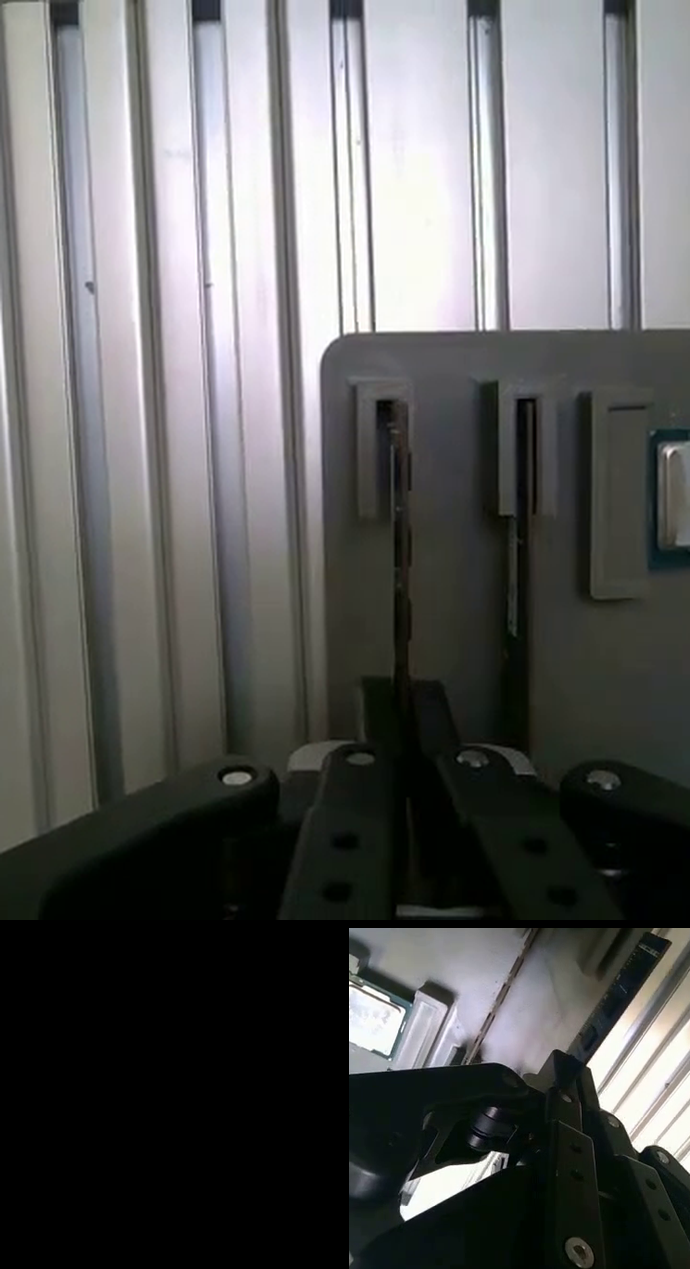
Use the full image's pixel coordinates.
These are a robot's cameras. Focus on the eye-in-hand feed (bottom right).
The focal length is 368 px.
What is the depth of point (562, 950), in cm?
18.2
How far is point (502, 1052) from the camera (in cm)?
20.9
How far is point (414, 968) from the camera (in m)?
0.187
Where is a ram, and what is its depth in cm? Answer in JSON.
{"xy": [620, 984], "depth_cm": 13.7}
